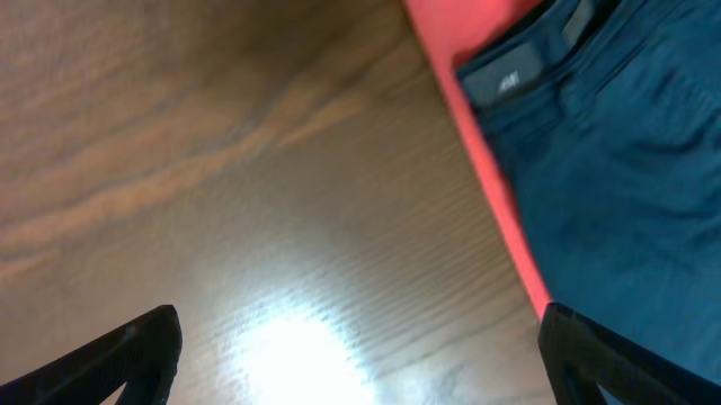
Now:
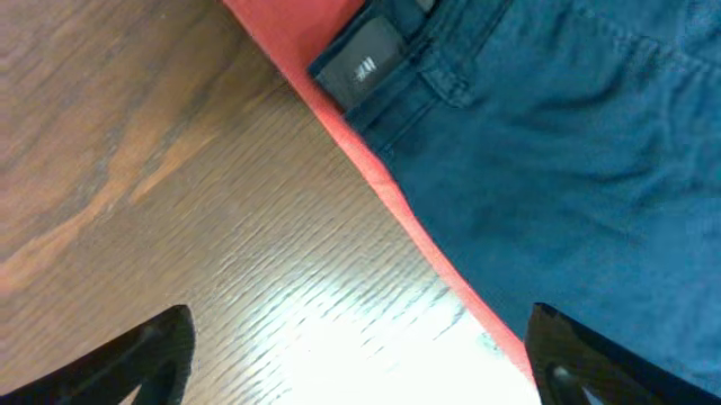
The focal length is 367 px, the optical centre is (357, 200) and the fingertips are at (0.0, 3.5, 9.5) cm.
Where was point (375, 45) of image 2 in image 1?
[523, 65]
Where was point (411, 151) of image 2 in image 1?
[530, 158]
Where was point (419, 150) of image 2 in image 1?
[536, 158]
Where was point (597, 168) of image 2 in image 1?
[670, 204]
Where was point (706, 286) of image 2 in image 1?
out of view
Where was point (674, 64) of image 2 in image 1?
out of view
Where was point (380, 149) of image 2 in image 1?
[504, 150]
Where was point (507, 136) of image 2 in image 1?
[604, 163]
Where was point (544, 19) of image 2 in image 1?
[654, 77]
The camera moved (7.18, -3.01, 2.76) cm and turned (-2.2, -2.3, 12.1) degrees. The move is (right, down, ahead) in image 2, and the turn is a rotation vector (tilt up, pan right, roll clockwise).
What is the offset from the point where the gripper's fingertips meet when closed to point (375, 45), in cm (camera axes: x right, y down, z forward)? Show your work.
In image 1: (523, 65)
Lens distortion: small
With the camera's turn undone = (523, 65) rotated by (2.2, 2.3, -12.1) degrees = (509, 12)
Disparity in x = 509 - 375 = 134 px
Pixels from centre = 509 - 357 = 152 px
Depth = (focal length * move right - pixels from centre * move ahead) / disparity = (367 * 7.18 - 152 * 2.76) / 134 = (2635.06 - 419.52) / 134 = 2215.54 / 134 = 16.5 cm
Right of the camera = (x - centre x) * depth / focal length = (375 - 357) * 16.5 / 367 = 0.8 cm
Down from the camera = (y - centre y) * depth / focal length = (45 - 200) * 16.5 / 367 = -7.0 cm
Offset = (right, down, depth) - fingertips = (0.8, -7.0, 16.5) - (0.0, 3.5, 9.5) = (0.8, -10.5, 7.0) cm
Would the fingertips close on that exact spot? no
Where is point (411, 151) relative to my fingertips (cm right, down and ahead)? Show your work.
In image 1: (530, 158)
Lens distortion: small
With the camera's turn undone = (530, 158) rotated by (2.2, 2.3, -12.1) degrees = (535, 105)
Disparity in x = 535 - 411 = 124 px
Pixels from centre = 535 - 357 = 178 px
Depth = (focal length * move right - pixels from centre * move ahead) / disparity = (367 * 7.18 - 178 * 2.76) / 124 = (2635.06 - 491.28) / 124 = 2143.78 / 124 = 17.3 cm
Right of the camera = (x - centre x) * depth / focal length = (411 - 357) * 17.3 / 367 = 2.5 cm
Down from the camera = (y - centre y) * depth / focal length = (151 - 200) * 17.3 / 367 = -2.3 cm
Offset = (right, down, depth) - fingertips = (2.5, -2.3, 17.3) - (0.0, 3.5, 9.5) = (2.5, -5.8, 7.8) cm
Would the fingertips close on that exact spot? no
